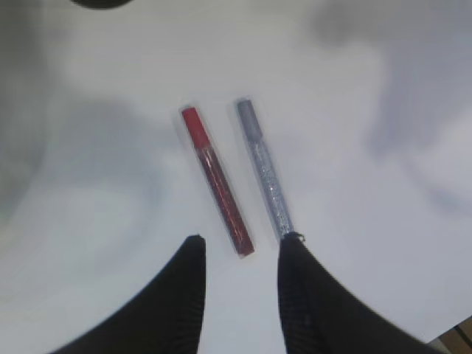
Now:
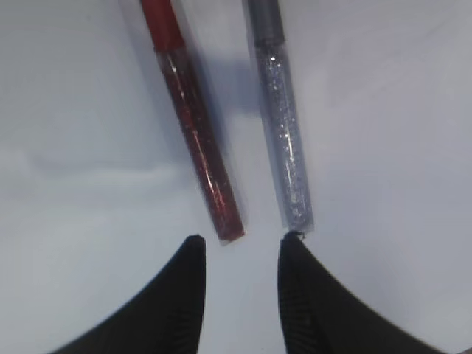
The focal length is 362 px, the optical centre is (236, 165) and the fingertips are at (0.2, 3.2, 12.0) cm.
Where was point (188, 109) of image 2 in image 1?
[213, 174]
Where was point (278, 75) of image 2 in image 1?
[261, 153]
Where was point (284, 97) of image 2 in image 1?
[266, 164]
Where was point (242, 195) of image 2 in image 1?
[250, 226]
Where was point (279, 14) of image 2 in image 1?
[257, 123]
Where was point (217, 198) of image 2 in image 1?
[234, 225]
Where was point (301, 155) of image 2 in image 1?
[281, 195]
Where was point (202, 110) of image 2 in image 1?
[221, 174]
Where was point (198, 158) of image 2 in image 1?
[221, 202]
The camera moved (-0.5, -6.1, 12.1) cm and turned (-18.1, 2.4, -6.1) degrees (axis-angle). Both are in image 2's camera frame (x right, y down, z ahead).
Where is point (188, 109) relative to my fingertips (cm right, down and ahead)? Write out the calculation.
Same point in image 1: (213, 174)
Lens distortion: small
Corrected for the turn = (213, 174) rotated by (18.1, -2.4, 6.1) degrees = (202, 53)
Shift in y = 53 - 109 = -56 px
Pixels from centre = 53 - 165 = -112 px
Depth = (focal length * move down - pixels from centre * move ahead) / shift = (362 * (-6.1) - (-112) * 12.1) / (-56) = (-2208.2 - (-1355.2)) / (-56) = -853 / (-56) = 15.2 cm
Right of the camera = (x - centre x) * depth / focal length = (188 - 236) * 15.2 / 362 = -2.0 cm
Down from the camera = (y - centre y) * depth / focal length = (109 - 165) * 15.2 / 362 = -2.4 cm
From the fingertips = (right, down, depth) - fingertips = (-2.0, -2.4, 15.2) - (0.2, 3.2, 12.0) = (-2.2, -5.6, 3.2) cm
Would the fingertips close on that exact spot? no
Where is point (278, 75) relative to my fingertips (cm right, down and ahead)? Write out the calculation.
Same point in image 1: (261, 153)
Lens distortion: small
Corrected for the turn = (261, 153) rotated by (18.1, -2.4, 6.1) degrees = (254, 36)
Shift in y = 36 - 75 = -39 px
Pixels from centre = 36 - 165 = -129 px
Depth = (focal length * move down - pixels from centre * move ahead) / shift = (362 * (-6.1) - (-129) * 12.1) / (-39) = (-2208.2 - (-1560.9)) / (-39) = -647.3 / (-39) = 16.6 cm
Right of the camera = (x - centre x) * depth / focal length = (278 - 236) * 16.6 / 362 = 1.9 cm
Down from the camera = (y - centre y) * depth / focal length = (75 - 165) * 16.6 / 362 = -4.1 cm
From the fingertips = (right, down, depth) - fingertips = (1.9, -4.1, 16.6) - (0.2, 3.2, 12.0) = (1.7, -7.3, 4.6) cm
Would the fingertips close on that exact spot? no
